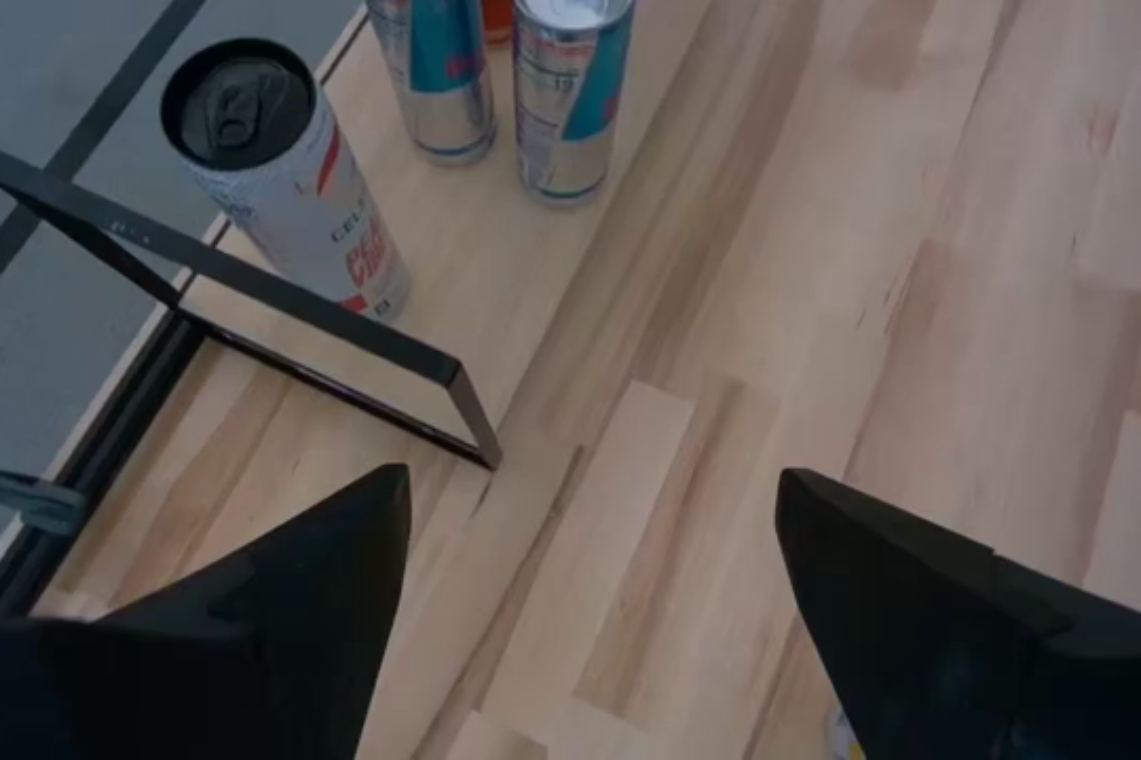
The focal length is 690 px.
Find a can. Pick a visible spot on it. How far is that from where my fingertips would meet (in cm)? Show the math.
Where the fingertips would meet: at (613, 506), depth ≈ 11.0 cm
Can: at (246, 115), depth ≈ 23.5 cm
Ahead = object depth - fingertip depth = 23.5 - 11.0 = 12.5 cm
Right of the fingertips ≈ -11.5 cm
Down from the fingertips ≈ -11.3 cm
Distance = √(ahead² + right² + down²) = √(12.5² + (-11.5)² + (-11.3)²) = 20.4 cm
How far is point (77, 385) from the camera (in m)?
1.318
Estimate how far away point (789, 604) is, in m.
0.375
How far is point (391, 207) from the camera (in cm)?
39.9
